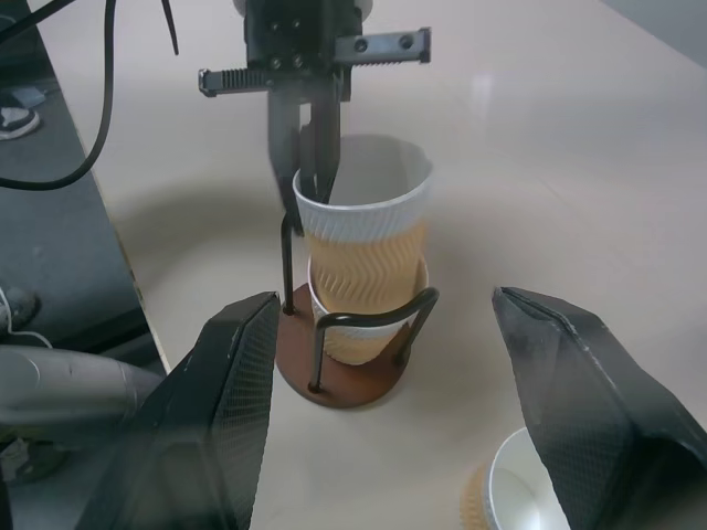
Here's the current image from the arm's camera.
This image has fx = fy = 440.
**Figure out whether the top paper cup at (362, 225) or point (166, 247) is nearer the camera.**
the top paper cup at (362, 225)

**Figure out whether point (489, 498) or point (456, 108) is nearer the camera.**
point (489, 498)

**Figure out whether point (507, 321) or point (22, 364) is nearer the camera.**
point (507, 321)

